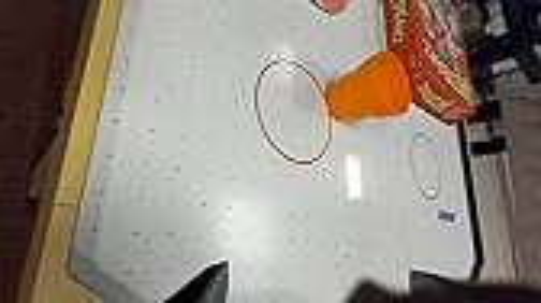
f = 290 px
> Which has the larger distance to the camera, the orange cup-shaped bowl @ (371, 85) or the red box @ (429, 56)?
red box
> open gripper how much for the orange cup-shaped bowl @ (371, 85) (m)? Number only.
0.059
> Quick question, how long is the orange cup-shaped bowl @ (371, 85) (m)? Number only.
0.098
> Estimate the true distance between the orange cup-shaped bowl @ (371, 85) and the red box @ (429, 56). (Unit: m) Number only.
0.277
